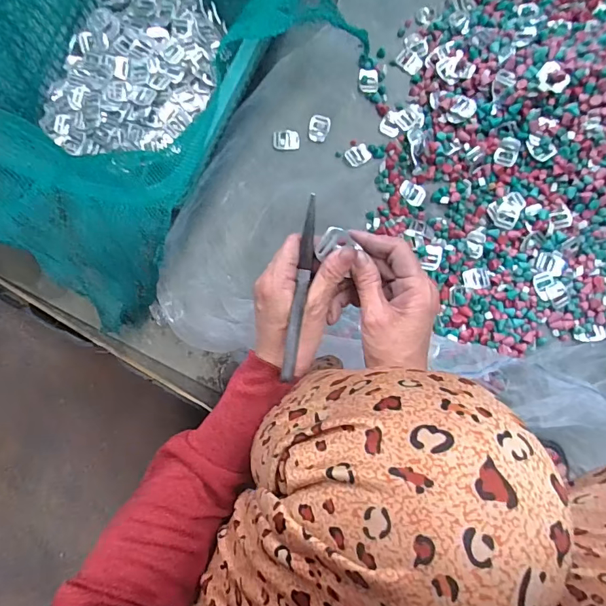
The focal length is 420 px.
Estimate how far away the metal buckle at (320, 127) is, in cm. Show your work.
Endpoints: (319, 114), (319, 143)
Real span ≈ 4.4 cm
Apparent span = 143 − 114 = 29 px
Depth = focal length × real span / apparent span = 420 × 4.4 / 29 = 63.7 cm
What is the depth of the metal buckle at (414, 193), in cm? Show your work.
Endpoints: (400, 186), (424, 200)
Real span ≈ 4.1 cm
Apparent span = √((424 − 400)² + (200 − 186)²) = 28 px
Depth = focal length × real span / apparent span = 420 × 4.1 / 28 = 61.5 cm
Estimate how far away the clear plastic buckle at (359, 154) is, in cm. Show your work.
Endpoints: (346, 163), (367, 148)
Real span ≈ 3.9 cm
Apparent span = √((367 − 346)² + (163 − 148)²) = 26 px
Depth = focal length × real span / apparent span = 420 × 3.9 / 26 = 63.0 cm
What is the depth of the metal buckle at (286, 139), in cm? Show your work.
Endpoints: (272, 140), (299, 140)
Real span ≈ 4.1 cm
Apparent span = 299 − 272 = 27 px
Depth = focal length × real span / apparent span = 420 × 4.1 / 27 = 63.8 cm
